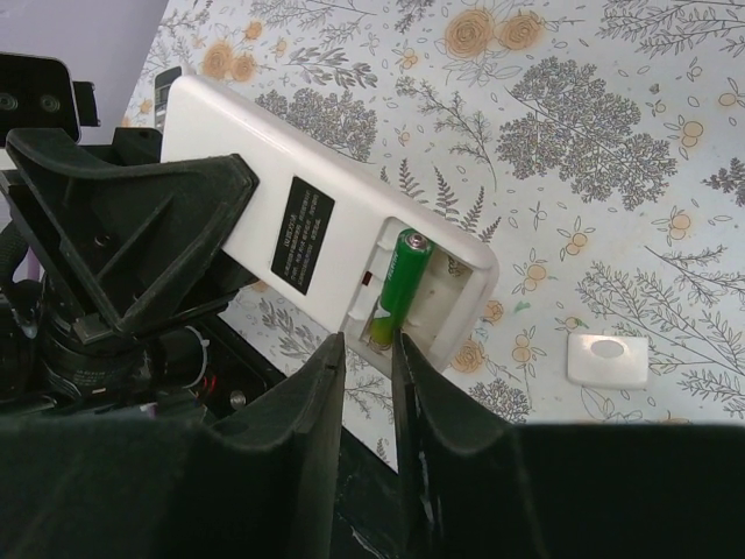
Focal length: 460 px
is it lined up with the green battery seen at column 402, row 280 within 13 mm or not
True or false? false
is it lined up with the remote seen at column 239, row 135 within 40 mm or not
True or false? false
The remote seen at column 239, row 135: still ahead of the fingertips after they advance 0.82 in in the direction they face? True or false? true
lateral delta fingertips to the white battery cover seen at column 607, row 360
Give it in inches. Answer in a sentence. Measured sideways from the fingers, the position of the white battery cover seen at column 607, row 360 is 6.2 in to the right.
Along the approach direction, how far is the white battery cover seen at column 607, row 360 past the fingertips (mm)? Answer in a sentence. The forward offset of the white battery cover seen at column 607, row 360 from the gripper's fingertips along the gripper's axis is 77 mm.
